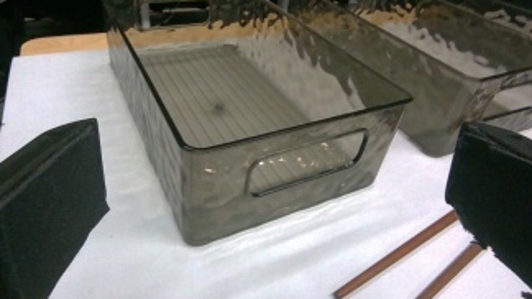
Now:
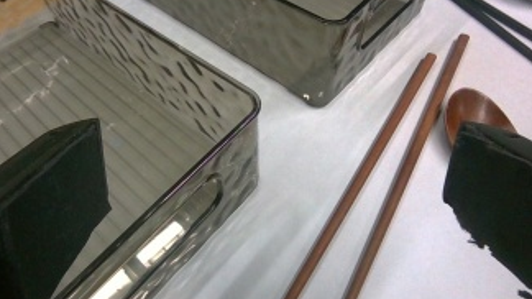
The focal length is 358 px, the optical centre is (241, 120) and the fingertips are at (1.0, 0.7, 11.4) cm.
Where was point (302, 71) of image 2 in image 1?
[429, 121]
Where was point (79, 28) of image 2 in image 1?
[259, 50]
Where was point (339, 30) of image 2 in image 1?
[474, 87]
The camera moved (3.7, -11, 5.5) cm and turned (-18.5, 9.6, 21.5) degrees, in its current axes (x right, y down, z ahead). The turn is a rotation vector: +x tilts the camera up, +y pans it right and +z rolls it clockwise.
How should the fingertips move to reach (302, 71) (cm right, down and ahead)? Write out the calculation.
Same point in image 1: (429, 121)
Lens distortion: small
Corrected for the turn = (429, 121) rotated by (18.5, -9.6, -21.5) degrees = (336, -53)
Parallax in y = -53 − 71 = -124 px
Pixels from centre = -53 − 120 = -173 px
Depth = (focal length × move down − pixels from centre × move ahead) ÷ parallax = (358 × (-11) − (-173) × 5.5) ÷ (-124) = (-3938 − (-951.5)) ÷ (-124) = -2986.5 ÷ (-124) = 24.1 cm
Right of the camera = (x − centre x) × depth ÷ focal length = (302 − 241) × 24.1 ÷ 358 = 4.1 cm
Down from the camera = (y − centre y) × depth ÷ focal length = (71 − 120) × 24.1 ÷ 358 = -3.3 cm
Offset = (right, down, depth) − fingertips = (4.1, -3.3, 24.1) − (1.0, 0.7, 11.4) = (3.1, -4.0, 12.7) cm
Between the fingers? no
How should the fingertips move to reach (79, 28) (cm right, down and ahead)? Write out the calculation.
Same point in image 1: (259, 50)
Lens distortion: small
Corrected for the turn = (259, 50) rotated by (18.5, -9.6, -21.5) degrees = (144, -72)
Parallax in y = -72 − 28 = -100 px
Pixels from centre = -72 − 120 = -192 px
Depth = (focal length × move down − pixels from centre × move ahead) ÷ parallax = (358 × (-11) − (-192) × 5.5) ÷ (-100) = (-3938 − (-1056)) ÷ (-100) = -2882 ÷ (-100) = 28.8 cm
Right of the camera = (x − centre x) × depth ÷ focal length = (79 − 241) × 28.8 ÷ 358 = -13.0 cm
Down from the camera = (y − centre y) × depth ÷ focal length = (28 − 120) × 28.8 ÷ 358 = -7.4 cm
Offset = (right, down, depth) − fingertips = (-13.0, -7.4, 28.8) − (1.0, 0.7, 11.4) = (-14.0, -8.1, 17.4) cm
Between the fingers? no
